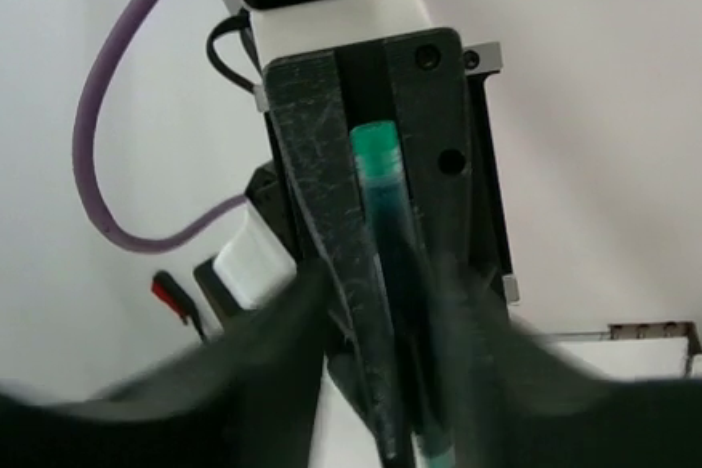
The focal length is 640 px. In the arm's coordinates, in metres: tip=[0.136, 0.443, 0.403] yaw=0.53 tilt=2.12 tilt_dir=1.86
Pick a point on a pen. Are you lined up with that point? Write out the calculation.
Pen: pixel (380, 197)
Going straight down, the gripper lands at: (384, 267)
Gap right in the picture ≈ 0.005 m
Gap up in the picture ≈ -0.003 m
Picture right, in the arm's axes = (cos(yaw), sin(yaw)) = (cos(0.53), sin(0.53)) = (0.863, 0.506)
Picture up, in the arm's axes = (-sin(yaw), cos(yaw)) = (-0.506, 0.863)
Move = gap right × picture right + gap up × picture up = 0.005 × (0.863, 0.506) + (-0.003) × (-0.506, 0.863) = (0.006, 0.000) m
Goal = tip + move = (0.136, 0.443) + (0.006, 0.000) = (0.142, 0.443) m
Length of the move = √(0.006² + 0.000²) = 0.006 m
Lined up (within 0.02 m)? 0.006 < 0.02, so yes
